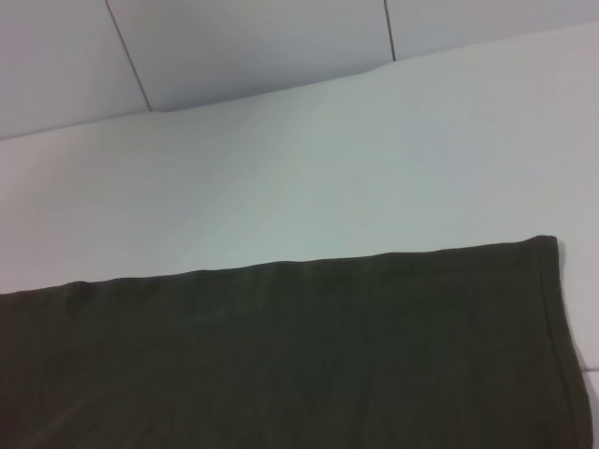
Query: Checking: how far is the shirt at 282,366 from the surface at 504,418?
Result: Around 0.138 metres.
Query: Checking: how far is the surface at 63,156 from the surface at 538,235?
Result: Around 0.687 metres.
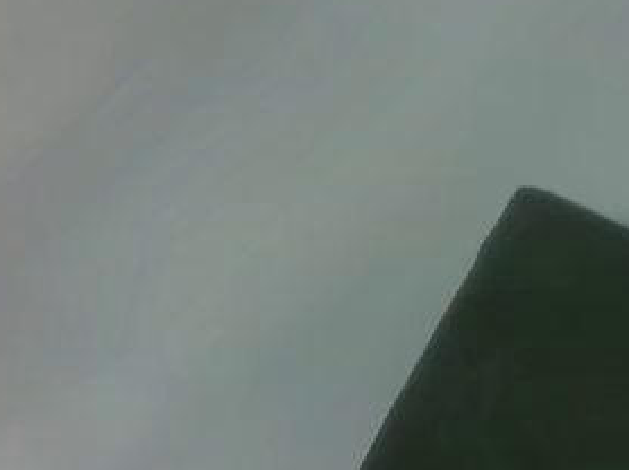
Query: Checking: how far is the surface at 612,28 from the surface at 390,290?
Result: Around 0.090 metres.
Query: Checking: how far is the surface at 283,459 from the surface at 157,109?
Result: Around 0.115 metres.
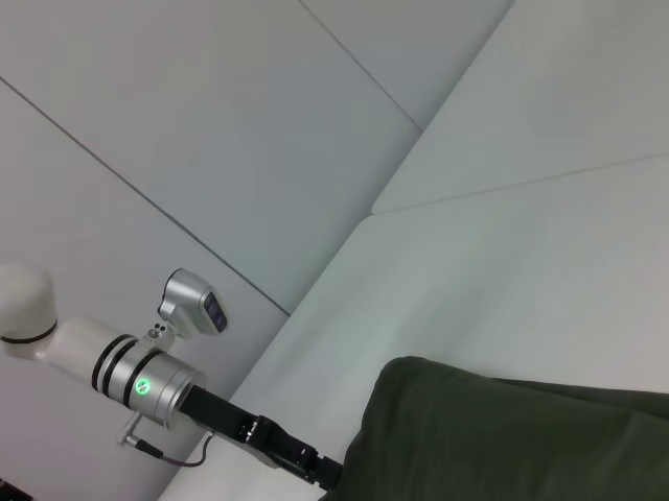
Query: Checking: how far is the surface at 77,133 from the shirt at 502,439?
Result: Around 0.691 metres.
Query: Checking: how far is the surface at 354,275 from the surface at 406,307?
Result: Around 0.192 metres.
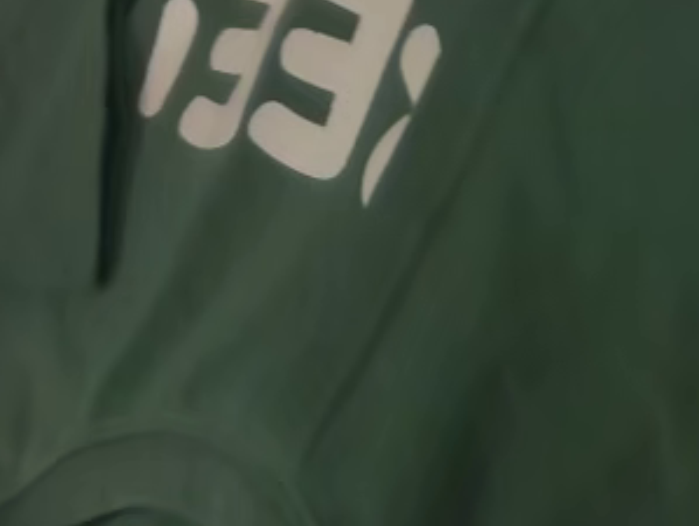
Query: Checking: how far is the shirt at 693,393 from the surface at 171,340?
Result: Around 0.166 metres.
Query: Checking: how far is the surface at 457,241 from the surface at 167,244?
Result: Around 0.106 metres.
